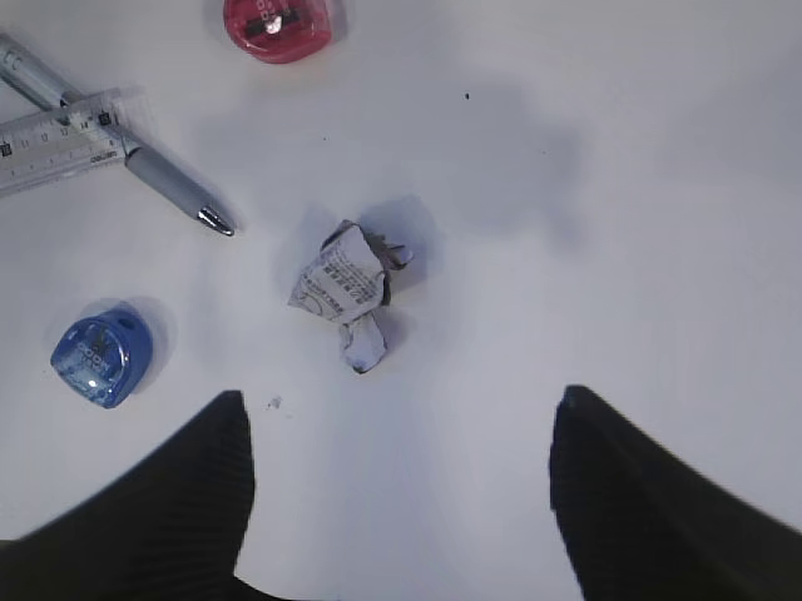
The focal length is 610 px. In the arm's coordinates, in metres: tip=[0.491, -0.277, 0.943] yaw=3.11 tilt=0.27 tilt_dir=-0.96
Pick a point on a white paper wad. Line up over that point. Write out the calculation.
White paper wad: pixel (345, 294)
Where the gripper would land: (448, 261)
Offset right in the image ≈ -0.043 m
Offset up in the image ≈ -0.011 m
Image right, in the arm's axes = (cos(yaw), sin(yaw)) = (cos(3.11), sin(3.11)) = (-1.000, 0.032)
Image up, in the arm's axes = (-sin(yaw), cos(yaw)) = (-0.032, -1.000)
Move = offset right × image right + offset up × image up = -0.043 × (-1.000, 0.032) + (-0.011) × (-0.032, -1.000) = (0.043, 0.010) m
Goal = tip + move = (0.491, -0.277) + (0.043, 0.010) = (0.534, -0.267) m
Distance to move = √(0.043² + 0.010²) = 0.044 m
Lined up before moving (within 0.02 m)? 0.044 ≥ 0.02, so no
